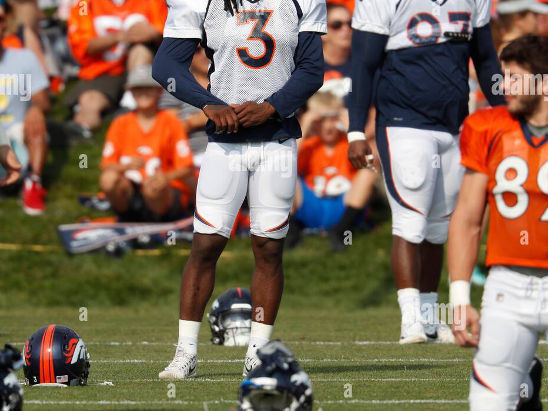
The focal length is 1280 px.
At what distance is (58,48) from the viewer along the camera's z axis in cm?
1648

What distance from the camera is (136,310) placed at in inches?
477

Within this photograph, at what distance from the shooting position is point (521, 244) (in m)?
4.86

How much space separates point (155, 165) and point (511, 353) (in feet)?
27.8

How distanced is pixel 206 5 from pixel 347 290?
6091 millimetres

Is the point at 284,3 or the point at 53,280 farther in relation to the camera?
the point at 53,280

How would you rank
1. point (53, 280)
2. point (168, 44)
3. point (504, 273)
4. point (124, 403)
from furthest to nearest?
point (53, 280), point (168, 44), point (124, 403), point (504, 273)

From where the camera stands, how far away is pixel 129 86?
12916 millimetres

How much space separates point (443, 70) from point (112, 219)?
5.67 m

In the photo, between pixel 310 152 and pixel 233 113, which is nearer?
pixel 233 113

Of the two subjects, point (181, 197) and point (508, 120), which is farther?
point (181, 197)

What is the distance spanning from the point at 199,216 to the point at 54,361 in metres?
1.10

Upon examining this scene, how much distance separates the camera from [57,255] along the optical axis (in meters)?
13.1

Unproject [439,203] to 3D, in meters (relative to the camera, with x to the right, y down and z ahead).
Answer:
(1.12, -0.02, 8.68)

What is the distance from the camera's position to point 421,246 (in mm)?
8977

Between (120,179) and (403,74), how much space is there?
4922mm

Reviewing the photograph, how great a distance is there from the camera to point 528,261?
4830mm

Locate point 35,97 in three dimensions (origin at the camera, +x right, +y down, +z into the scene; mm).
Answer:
(-2659, -1200, 14232)

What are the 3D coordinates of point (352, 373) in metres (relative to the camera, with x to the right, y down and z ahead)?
(0.43, 0.92, 7.08)

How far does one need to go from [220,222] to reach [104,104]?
27.6ft

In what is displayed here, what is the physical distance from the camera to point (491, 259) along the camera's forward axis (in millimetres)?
4934

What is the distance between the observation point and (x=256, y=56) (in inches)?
269

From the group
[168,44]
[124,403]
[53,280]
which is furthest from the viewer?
[53,280]
